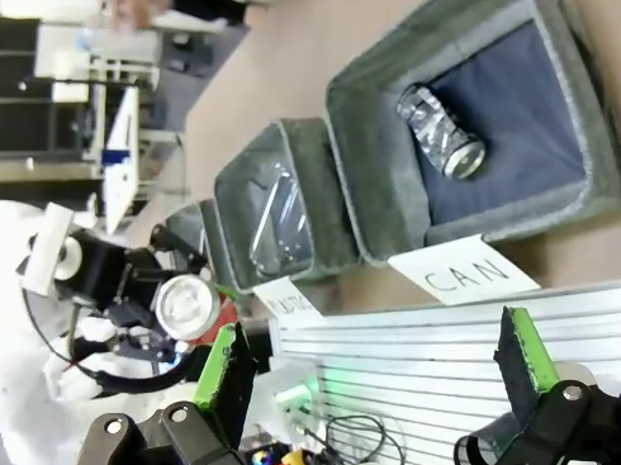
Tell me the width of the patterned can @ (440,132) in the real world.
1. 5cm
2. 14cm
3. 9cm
1.
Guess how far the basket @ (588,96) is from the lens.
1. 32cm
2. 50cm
1.
